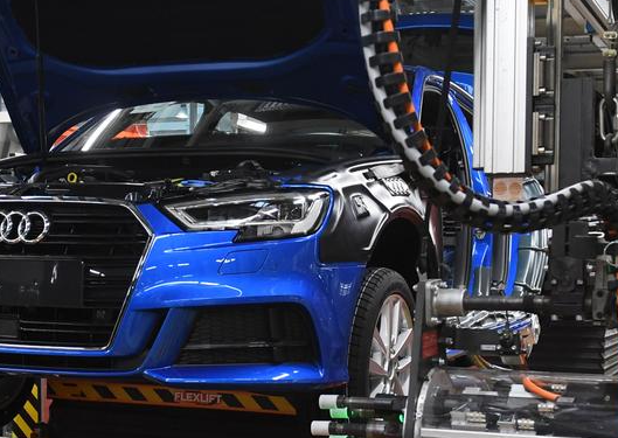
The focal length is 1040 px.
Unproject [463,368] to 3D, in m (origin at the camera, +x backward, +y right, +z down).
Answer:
(-2.68, 0.40, 0.39)

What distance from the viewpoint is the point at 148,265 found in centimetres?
312

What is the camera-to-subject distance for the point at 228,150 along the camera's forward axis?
3.93m

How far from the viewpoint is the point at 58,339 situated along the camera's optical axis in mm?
3271

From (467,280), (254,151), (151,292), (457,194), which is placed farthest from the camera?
(467,280)

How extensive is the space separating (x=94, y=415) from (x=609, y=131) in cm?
229

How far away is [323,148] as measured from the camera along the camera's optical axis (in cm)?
392

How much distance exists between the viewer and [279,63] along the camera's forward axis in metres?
4.16

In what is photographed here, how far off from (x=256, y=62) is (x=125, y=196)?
1.15 meters

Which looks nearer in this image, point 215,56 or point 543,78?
point 543,78

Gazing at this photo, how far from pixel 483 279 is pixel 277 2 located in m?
1.63

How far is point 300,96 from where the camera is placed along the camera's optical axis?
4235 millimetres

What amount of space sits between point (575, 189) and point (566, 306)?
0.31 m

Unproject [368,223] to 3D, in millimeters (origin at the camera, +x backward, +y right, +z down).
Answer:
(-3378, 195, 15)

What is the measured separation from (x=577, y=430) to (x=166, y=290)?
1281 mm

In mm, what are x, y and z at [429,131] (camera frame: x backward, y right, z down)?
(-4589, 532, -386)

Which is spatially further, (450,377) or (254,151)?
(254,151)

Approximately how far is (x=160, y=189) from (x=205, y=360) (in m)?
0.60

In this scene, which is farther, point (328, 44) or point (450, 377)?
point (328, 44)

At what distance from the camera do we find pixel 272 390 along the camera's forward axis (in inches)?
120

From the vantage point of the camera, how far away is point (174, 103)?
4.49m

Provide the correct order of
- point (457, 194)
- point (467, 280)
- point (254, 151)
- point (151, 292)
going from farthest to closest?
point (467, 280)
point (254, 151)
point (151, 292)
point (457, 194)

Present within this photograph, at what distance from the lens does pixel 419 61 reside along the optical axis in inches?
196
